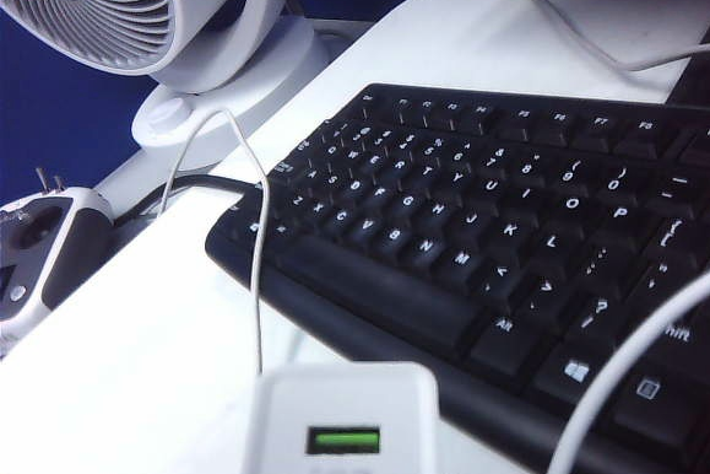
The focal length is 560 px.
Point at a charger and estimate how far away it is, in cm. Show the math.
Position in the image: (339, 468)
Edges: (243, 466), (438, 466)
Apparent span = 438 - 243 = 195 px
Actual span ≈ 3.1 cm
Depth = focal length · actual span / apparent span = 560 · 3.1 / 195 = 8.9 cm
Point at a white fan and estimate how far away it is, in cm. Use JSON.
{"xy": [148, 36], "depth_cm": 44.2}
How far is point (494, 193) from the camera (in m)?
0.226
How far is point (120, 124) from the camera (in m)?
0.587
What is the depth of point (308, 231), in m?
0.265
